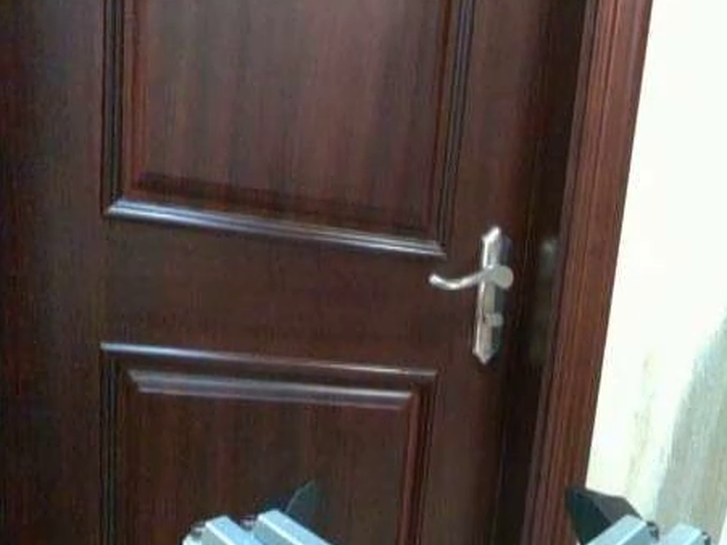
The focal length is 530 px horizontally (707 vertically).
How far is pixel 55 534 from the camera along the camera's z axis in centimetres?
67.5

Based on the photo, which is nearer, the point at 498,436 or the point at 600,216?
the point at 600,216

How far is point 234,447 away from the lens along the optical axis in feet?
2.272

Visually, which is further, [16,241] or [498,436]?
[498,436]

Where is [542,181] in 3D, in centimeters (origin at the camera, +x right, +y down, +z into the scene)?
(23.6, -9.0, 67.9)

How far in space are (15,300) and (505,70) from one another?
630mm

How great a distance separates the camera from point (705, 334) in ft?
2.155

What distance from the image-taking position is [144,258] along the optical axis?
0.663 metres

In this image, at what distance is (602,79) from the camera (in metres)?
0.613

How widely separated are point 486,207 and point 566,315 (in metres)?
0.157

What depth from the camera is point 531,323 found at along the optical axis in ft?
2.233

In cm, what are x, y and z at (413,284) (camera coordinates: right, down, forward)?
(6.9, 1.2, 70.4)

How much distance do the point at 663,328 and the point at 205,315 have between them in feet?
1.921

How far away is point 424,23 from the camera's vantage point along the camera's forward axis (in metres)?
0.682

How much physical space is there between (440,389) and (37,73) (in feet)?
1.810

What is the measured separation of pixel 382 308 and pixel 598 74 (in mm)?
341

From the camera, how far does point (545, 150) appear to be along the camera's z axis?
2.231ft

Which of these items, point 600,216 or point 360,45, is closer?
point 600,216

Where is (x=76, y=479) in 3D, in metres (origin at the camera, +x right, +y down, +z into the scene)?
(-0.350, 0.192, 0.673)

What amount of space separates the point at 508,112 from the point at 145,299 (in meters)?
0.493

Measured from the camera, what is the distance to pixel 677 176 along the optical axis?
2.087 ft
